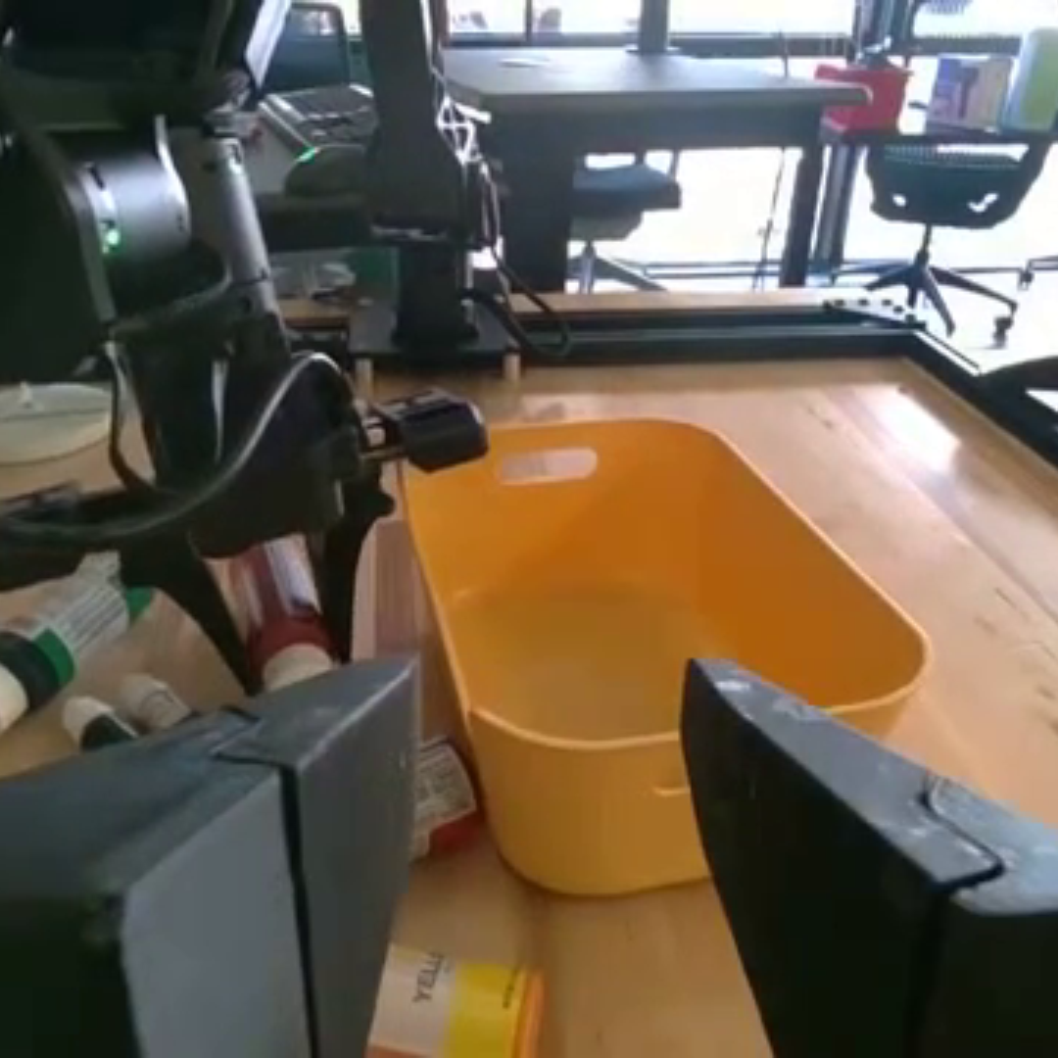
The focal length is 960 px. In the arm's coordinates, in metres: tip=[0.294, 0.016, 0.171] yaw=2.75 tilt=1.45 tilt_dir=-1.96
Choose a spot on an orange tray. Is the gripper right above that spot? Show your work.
Orange tray: at (689, 592)
Spot straight below the gripper: below the image
Gap right in the image ≈ 0.081 m
Gap up in the image ≈ 0.290 m
Image right, in the arm's axes = (cos(yaw), sin(yaw)) = (cos(2.75), sin(2.75)) = (-0.924, 0.382)
Image up, in the arm's axes = (-sin(yaw), cos(yaw)) = (-0.382, -0.924)
Move = gap right · image right + gap up · image up = 0.081 · (-0.924, 0.382) + 0.290 · (-0.382, -0.924) = (-0.186, -0.237) m
New position = tip + move = (0.294, 0.016) + (-0.186, -0.237) = (0.108, -0.221) m
Distance to move = √((-0.186)² + (-0.237)²) = 0.301 m
Lined up (within 0.02 m)? 0.301 ≥ 0.02, so no
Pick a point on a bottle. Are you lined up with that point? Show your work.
Bottle: at (289, 630)
Spot straight below the gripper: below the image
Gap right in the image ≈ -0.084 m
Gap up in the image ≈ 0.207 m
Image right, in the arm's axes = (cos(yaw), sin(yaw)) = (cos(2.75), sin(2.75)) = (-0.924, 0.382)
Image up, in the arm's axes = (-sin(yaw), cos(yaw)) = (-0.382, -0.924)
Move = gap right · image right + gap up · image up = -0.084 · (-0.924, 0.382) + 0.207 · (-0.382, -0.924) = (-0.001, -0.223) m
New position = tip + move = (0.294, 0.016) + (-0.001, -0.223) = (0.293, -0.207) m
Distance to move = √((-0.001)² + (-0.223)²) = 0.223 m
Lined up (within 0.02 m)? 0.223 ≥ 0.02, so no
